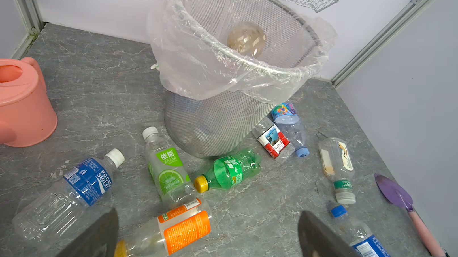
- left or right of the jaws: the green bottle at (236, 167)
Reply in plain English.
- Relative to my fingers, the green bottle at (236, 167) is on my right.
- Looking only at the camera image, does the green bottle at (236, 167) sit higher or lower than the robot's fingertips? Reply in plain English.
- In the camera image, the green bottle at (236, 167) appears higher than the robot's fingertips.
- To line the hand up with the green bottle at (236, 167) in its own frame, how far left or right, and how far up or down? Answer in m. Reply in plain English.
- Aligning the claw with the green bottle at (236, 167) in the gripper's frame takes 0.072 m right and 0.181 m down.
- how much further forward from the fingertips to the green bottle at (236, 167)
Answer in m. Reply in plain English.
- The along-axis distance from the fingertips to the green bottle at (236, 167) works out to 0.248 m.
